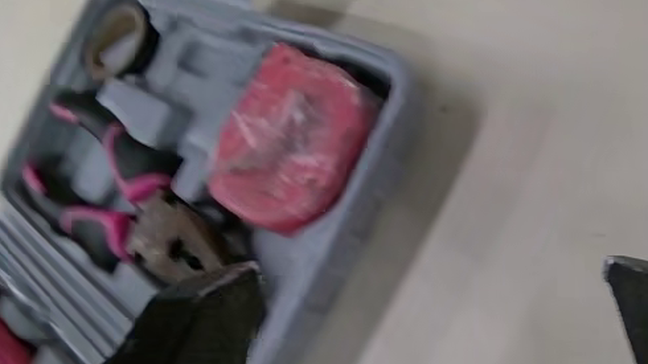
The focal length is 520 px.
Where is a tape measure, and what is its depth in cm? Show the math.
Position in the image: (291, 134)
Endpoints: (251, 222), (330, 64)
Apparent size = sqrt((330 - 251)**2 + (222 - 64)**2) = 177 px
Real size ~ 5.5 cm
Distance = focal length * real size / apparent size = 520 * 5.5 / 177 = 16.2 cm
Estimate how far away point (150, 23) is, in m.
0.238
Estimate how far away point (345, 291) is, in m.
0.158
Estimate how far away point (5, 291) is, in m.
0.233
